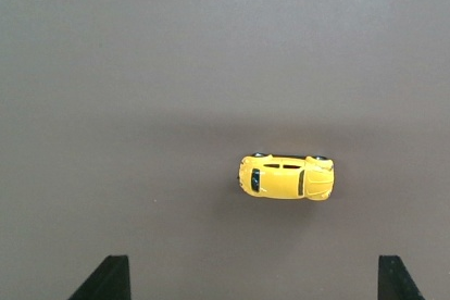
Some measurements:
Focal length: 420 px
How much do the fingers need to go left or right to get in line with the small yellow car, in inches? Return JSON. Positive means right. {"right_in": 0.6}
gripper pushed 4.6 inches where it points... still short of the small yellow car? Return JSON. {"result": true}
